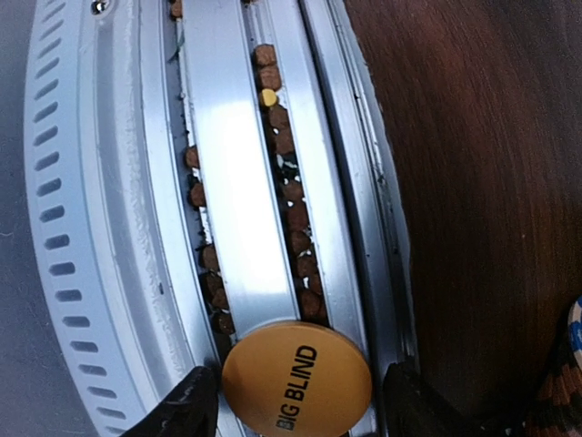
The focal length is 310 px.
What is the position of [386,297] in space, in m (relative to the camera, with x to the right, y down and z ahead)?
(0.027, 0.024, 0.087)

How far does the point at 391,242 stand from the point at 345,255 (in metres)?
0.01

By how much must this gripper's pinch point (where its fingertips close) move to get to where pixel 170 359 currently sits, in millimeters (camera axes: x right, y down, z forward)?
(-45, -5, 2)

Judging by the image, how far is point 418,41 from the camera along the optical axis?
82 mm

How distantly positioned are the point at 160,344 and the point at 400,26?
0.13 m

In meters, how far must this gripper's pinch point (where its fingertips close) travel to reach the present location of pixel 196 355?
0.04

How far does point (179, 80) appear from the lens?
93 millimetres

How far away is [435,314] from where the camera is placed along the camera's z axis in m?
0.09

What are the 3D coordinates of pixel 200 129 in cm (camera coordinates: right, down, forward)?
(-3.0, -2.7, 9.2)

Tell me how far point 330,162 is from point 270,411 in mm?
81

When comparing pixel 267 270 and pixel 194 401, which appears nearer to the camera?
pixel 194 401

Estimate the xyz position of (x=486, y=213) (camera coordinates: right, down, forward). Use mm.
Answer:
(59, -1, 82)

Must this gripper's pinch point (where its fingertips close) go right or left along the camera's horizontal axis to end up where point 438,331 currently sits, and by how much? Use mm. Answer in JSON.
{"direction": "right", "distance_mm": 44}

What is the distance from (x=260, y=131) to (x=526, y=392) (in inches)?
5.37

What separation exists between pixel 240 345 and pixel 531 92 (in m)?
0.13

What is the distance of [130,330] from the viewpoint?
3.74 inches

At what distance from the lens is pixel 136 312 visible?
0.09m

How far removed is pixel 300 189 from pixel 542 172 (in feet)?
0.27

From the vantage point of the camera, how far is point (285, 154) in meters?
0.09

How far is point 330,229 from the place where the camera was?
0.09 metres

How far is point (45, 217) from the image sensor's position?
9.8 cm

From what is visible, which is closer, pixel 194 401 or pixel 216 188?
pixel 194 401

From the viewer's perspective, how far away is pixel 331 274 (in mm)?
89

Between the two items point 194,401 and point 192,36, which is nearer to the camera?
point 194,401

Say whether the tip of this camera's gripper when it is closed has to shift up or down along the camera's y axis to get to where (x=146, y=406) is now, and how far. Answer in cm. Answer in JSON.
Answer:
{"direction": "down", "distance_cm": 2.0}
